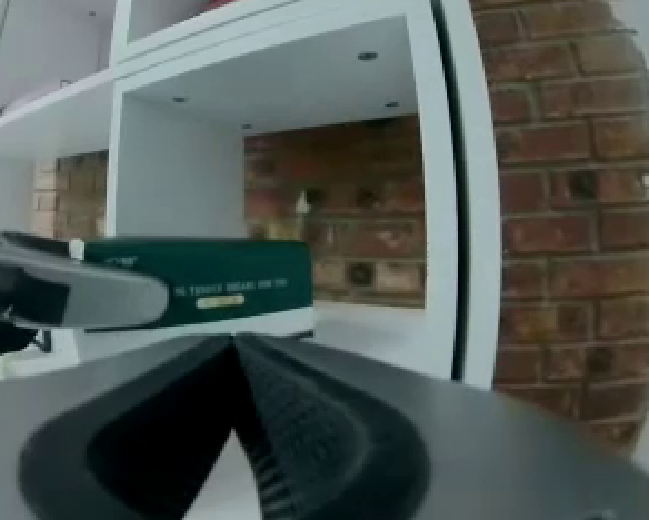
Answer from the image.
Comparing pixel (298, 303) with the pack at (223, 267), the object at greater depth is pixel (298, 303).
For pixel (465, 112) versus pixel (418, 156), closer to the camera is pixel (465, 112).
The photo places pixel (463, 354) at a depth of 20 centimetres.
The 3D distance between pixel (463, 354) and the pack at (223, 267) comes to 15 centimetres.
